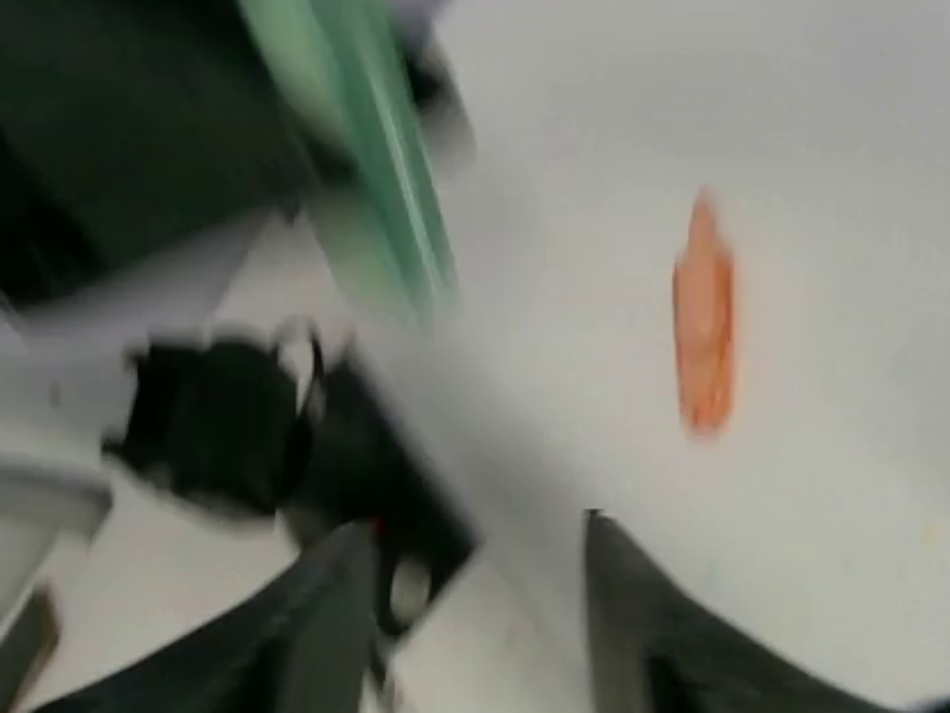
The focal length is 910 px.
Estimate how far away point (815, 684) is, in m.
0.08
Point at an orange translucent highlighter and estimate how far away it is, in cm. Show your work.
Position in the image: (705, 264)
Edge pixels: (676, 314), (733, 311)
Apparent size = √((733 − 676)² + (314 − 311)²) = 57 px
True size ≈ 2.6 cm
Distance from the camera = focal length × true size ÷ apparent size = 910 × 2.6 ÷ 57 = 41.5 cm
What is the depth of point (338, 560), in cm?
12.0
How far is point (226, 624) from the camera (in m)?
0.10
